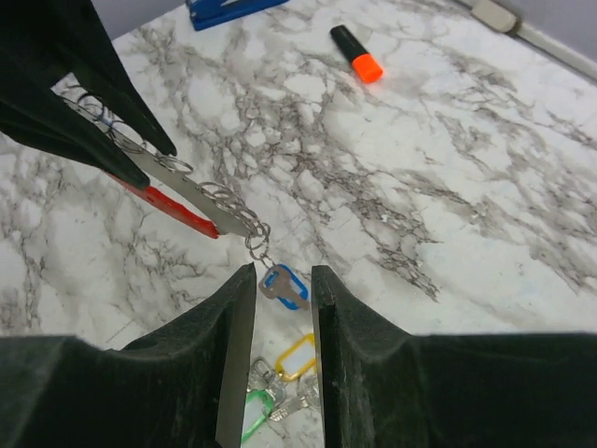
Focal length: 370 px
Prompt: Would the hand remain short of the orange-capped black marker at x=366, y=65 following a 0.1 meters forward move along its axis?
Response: yes

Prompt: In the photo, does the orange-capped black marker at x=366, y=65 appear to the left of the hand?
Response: no

